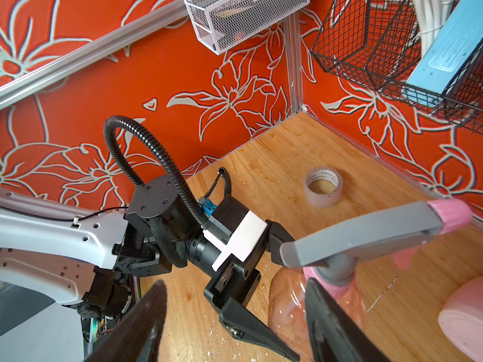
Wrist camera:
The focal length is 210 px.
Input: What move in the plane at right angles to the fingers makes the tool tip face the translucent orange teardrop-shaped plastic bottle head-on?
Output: 41 mm right, 94 mm down.
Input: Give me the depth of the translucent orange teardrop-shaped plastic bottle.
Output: About 173 mm.
